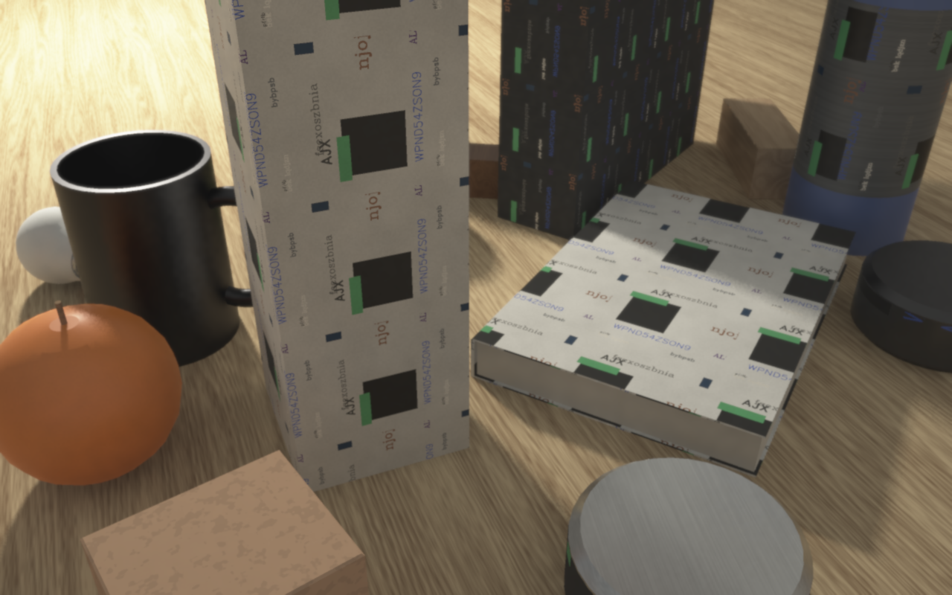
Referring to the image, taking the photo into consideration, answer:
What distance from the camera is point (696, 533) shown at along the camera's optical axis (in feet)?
1.016

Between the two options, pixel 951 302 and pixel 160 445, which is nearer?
pixel 160 445

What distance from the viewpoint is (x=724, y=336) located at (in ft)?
1.415

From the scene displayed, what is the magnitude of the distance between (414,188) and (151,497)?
178 millimetres

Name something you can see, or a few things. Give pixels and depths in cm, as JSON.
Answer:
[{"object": "cube", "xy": [483, 170], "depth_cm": 60.1}, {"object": "book", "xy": [671, 321], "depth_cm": 44.2}]

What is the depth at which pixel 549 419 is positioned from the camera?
414 mm

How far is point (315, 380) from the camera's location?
34.4 centimetres

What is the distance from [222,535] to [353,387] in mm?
94

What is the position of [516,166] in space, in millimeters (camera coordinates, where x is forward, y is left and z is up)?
(559, -26, 84)

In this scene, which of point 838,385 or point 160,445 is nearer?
point 160,445

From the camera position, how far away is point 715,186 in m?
0.630

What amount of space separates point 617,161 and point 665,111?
0.238 ft

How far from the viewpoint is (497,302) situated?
500 millimetres

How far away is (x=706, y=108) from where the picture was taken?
76.3cm

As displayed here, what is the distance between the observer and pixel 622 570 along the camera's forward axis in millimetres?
296

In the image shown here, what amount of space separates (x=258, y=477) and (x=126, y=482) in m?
0.118

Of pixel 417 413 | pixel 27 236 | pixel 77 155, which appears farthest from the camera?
pixel 27 236

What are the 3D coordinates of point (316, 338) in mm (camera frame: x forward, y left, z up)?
(334, 61, -16)
